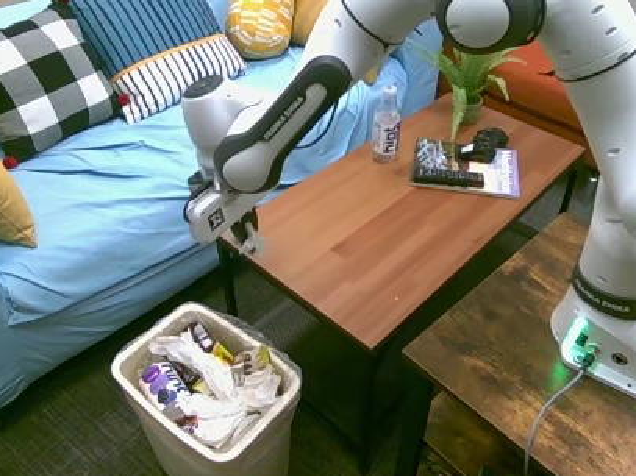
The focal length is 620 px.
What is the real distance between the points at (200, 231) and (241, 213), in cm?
8.9
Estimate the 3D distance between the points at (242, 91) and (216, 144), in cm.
9.2
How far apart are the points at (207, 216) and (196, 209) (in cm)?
2.2
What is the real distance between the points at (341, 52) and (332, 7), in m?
0.064
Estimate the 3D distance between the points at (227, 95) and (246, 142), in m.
0.113
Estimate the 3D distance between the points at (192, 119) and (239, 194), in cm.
17.7
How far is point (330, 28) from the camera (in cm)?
80.9
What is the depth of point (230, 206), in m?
1.049
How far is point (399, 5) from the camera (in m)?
0.767
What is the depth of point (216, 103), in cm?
93.1
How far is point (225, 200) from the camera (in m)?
1.039
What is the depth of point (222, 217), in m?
1.040
